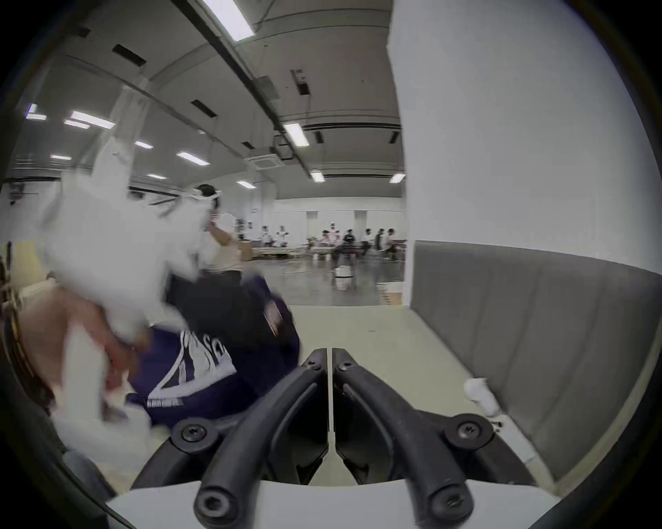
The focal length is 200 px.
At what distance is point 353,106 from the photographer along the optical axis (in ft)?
15.93

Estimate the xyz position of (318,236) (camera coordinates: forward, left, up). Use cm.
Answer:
(834.6, 53.1, 123.3)

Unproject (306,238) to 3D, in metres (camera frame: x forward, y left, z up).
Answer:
(8.366, 1.054, 1.150)

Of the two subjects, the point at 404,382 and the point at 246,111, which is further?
the point at 246,111

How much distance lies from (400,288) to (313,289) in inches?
59.50

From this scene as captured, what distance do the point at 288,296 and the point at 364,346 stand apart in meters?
2.50

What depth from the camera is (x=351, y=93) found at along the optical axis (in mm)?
4280

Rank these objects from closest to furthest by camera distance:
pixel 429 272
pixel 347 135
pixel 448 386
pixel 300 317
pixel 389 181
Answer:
pixel 448 386 → pixel 429 272 → pixel 300 317 → pixel 347 135 → pixel 389 181

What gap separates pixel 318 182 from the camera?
26.844 ft

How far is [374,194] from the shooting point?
812.3cm

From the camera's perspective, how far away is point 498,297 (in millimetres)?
372

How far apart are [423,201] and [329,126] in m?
4.29

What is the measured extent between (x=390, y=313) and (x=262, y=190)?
8.96 metres

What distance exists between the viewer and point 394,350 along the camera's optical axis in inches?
24.69

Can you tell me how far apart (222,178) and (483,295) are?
10.88m

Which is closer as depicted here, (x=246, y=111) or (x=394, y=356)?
(x=394, y=356)

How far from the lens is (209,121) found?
15.619 ft

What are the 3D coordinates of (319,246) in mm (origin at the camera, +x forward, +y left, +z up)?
(8378, 502, 789)

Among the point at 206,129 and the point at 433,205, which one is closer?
the point at 433,205

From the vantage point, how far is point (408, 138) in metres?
1.29

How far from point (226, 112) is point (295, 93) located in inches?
94.71

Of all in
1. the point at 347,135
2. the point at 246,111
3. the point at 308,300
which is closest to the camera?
the point at 308,300

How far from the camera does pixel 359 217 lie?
8214 mm
